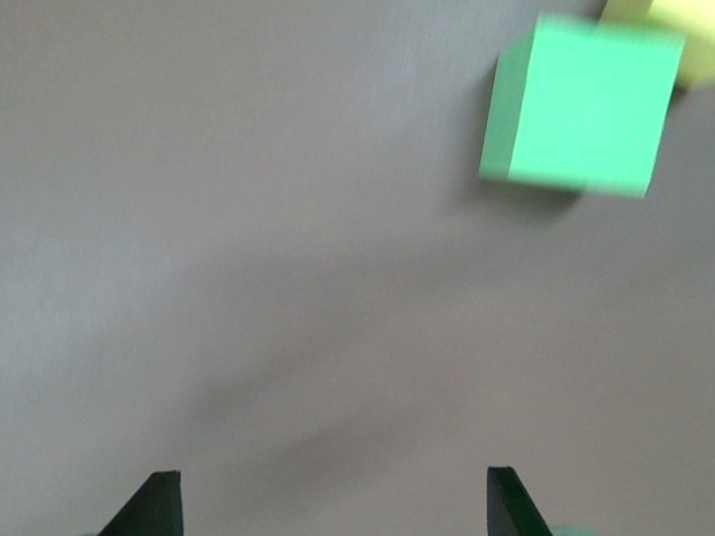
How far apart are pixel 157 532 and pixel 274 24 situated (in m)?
0.23

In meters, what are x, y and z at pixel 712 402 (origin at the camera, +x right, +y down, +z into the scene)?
(0.209, 0.079, 0.295)

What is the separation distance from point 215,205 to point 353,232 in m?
0.08

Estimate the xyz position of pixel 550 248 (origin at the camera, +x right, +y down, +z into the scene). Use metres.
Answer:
(0.106, -0.011, 0.282)

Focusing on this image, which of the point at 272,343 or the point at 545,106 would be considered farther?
the point at 272,343

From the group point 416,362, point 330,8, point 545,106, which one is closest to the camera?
point 545,106

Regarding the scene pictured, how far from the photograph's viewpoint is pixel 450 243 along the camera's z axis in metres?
0.28

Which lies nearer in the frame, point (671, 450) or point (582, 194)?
point (582, 194)

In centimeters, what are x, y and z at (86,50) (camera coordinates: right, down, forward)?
(-13.8, -11.1, 27.0)

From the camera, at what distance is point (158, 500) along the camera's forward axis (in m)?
0.13

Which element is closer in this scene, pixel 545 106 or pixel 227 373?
pixel 545 106

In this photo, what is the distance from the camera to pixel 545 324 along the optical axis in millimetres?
290

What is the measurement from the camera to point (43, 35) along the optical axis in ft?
0.88

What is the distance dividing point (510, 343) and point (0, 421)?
302 millimetres

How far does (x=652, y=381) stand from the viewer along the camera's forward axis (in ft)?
0.96

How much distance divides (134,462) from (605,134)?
1.016 feet

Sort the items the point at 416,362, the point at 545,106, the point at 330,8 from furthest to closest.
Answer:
the point at 416,362, the point at 330,8, the point at 545,106

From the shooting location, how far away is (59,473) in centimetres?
31.0

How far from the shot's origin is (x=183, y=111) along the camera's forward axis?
27.4 cm

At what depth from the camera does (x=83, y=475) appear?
0.31 meters

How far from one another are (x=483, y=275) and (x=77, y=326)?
0.23 meters

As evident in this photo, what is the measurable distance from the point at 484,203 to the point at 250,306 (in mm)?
141

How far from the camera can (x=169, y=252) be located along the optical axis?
288 mm
